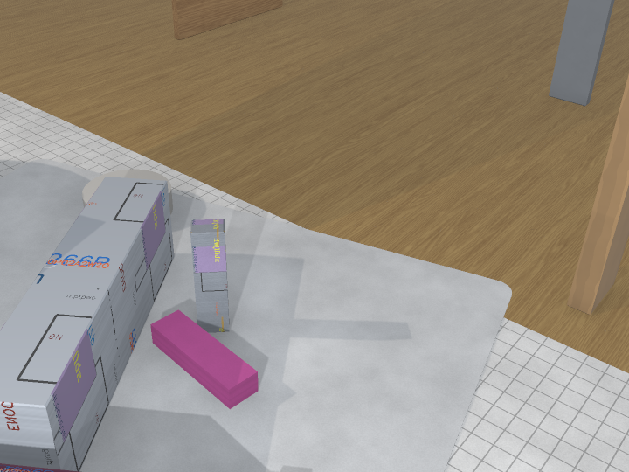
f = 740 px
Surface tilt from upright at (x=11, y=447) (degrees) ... 0
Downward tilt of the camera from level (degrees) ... 33
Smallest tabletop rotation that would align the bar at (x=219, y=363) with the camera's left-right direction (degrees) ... 46
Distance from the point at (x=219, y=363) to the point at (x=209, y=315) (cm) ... 4.5
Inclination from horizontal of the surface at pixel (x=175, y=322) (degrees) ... 0
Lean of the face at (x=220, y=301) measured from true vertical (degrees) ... 0
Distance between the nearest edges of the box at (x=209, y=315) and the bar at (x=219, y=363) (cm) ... 0.5
